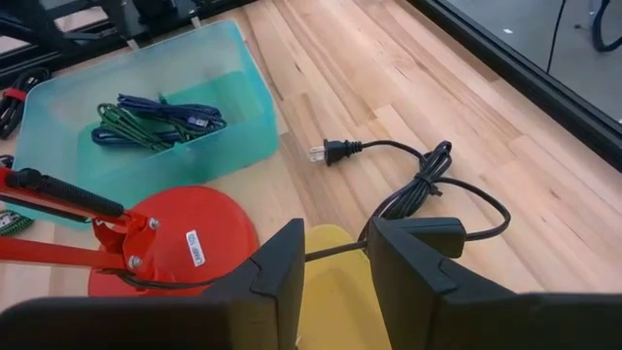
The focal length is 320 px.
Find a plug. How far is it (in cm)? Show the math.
Position in the image: (335, 150)
Opposite edges: (310, 151), (353, 153)
Span in pixels = sqrt((353 - 310)**2 + (153 - 151)**2) = 43 px
True span ~ 4.6 cm
Distance = focal length * true span / span in pixels = 320 * 4.6 / 43 = 34.2 cm
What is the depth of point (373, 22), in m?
0.45
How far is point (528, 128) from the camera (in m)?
0.32
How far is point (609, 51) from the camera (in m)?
1.50
